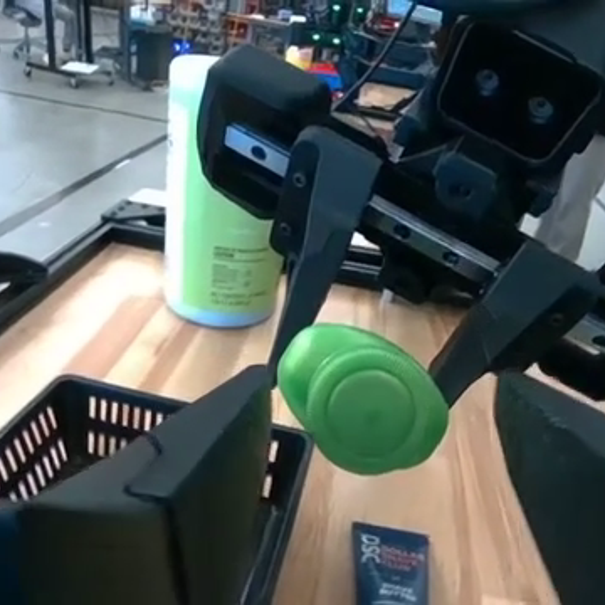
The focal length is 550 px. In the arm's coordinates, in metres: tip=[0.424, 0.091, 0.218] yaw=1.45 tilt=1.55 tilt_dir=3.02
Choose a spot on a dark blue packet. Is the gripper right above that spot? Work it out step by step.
Dark blue packet: at (389, 548)
Where the gripper would land: (385, 402)
Offset right in the picture: about 0.042 m
Offset up in the picture: about 0.139 m (measured in the arm's xy plane; from this camera angle, the point appears below the landing spot)
Picture right, in the arm's axes = (cos(yaw), sin(yaw)) = (cos(1.45), sin(1.45)) = (0.121, 0.993)
Picture up, in the arm's axes = (-sin(yaw), cos(yaw)) = (-0.993, 0.121)
Move = offset right * picture right + offset up * picture up = 0.042 * (0.121, 0.993) + 0.139 * (-0.993, 0.121) = (-0.133, 0.059) m
New position = tip + move = (0.424, 0.091) + (-0.133, 0.059) = (0.291, 0.150) m
Length of the move = sqrt((-0.133)^2 + 0.059^2) = 0.145 m
Lined up (within 0.02 m)? 0.145 >= 0.02, so no
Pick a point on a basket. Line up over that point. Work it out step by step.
Basket: at (31, 459)
Where the gripper would land: (385, 402)
Offset right in the picture: about -0.158 m
Offset up in the picture: about 0.146 m (measured in the arm's xy plane; from this camera angle, the point appears below the landing spot)
Picture right, in the arm's axes = (cos(yaw), sin(yaw)) = (cos(1.45), sin(1.45)) = (0.121, 0.993)
Picture up, in the arm's axes = (-sin(yaw), cos(yaw)) = (-0.993, 0.121)
Move = offset right * picture right + offset up * picture up = -0.158 * (0.121, 0.993) + 0.146 * (-0.993, 0.121) = (-0.164, -0.139) m
New position = tip + move = (0.424, 0.091) + (-0.164, -0.139) = (0.260, -0.048) m
Length of the move = sqrt((-0.164)^2 + (-0.139)^2) = 0.215 m
Lined up before moving (within 0.02 m)? 0.215 >= 0.02, so no
